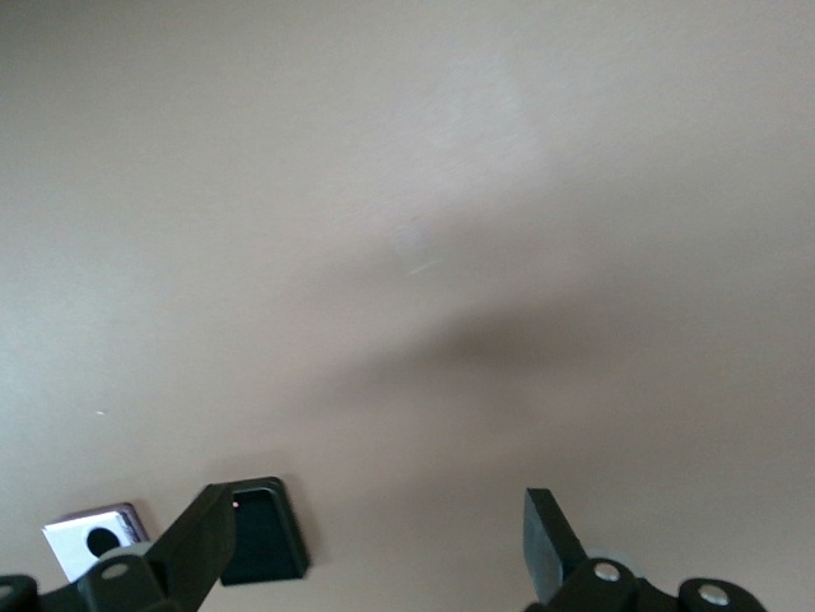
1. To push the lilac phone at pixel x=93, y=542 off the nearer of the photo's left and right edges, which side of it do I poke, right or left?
Right
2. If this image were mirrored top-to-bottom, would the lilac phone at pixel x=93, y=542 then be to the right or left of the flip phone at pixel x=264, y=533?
Left
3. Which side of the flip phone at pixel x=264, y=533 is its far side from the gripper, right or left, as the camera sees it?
Left
